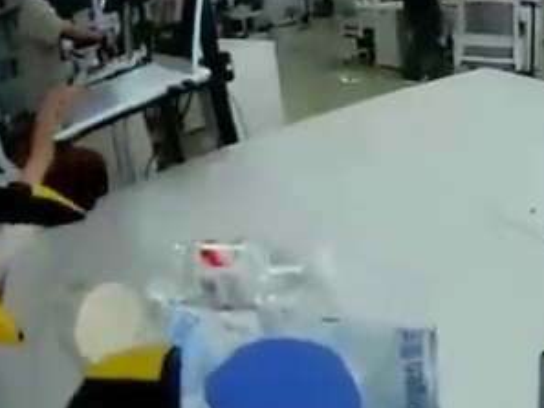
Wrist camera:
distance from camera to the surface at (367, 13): 412 cm
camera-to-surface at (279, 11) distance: 517 cm
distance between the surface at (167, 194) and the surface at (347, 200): 28 cm
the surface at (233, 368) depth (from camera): 27 cm
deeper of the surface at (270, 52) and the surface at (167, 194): The surface at (270, 52)
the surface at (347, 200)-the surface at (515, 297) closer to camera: The surface at (515, 297)
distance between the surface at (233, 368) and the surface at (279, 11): 571 cm
